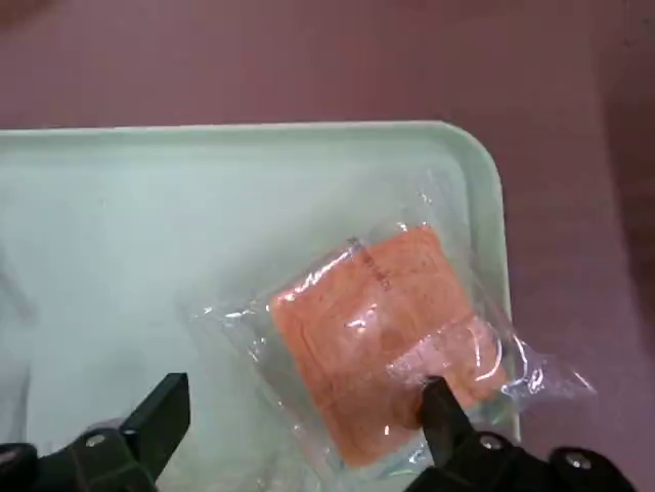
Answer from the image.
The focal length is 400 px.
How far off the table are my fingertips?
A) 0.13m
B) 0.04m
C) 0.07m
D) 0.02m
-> B) 0.04m
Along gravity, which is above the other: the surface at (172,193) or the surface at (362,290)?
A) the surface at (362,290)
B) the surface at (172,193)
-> A) the surface at (362,290)
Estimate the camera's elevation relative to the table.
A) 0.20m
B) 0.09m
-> A) 0.20m
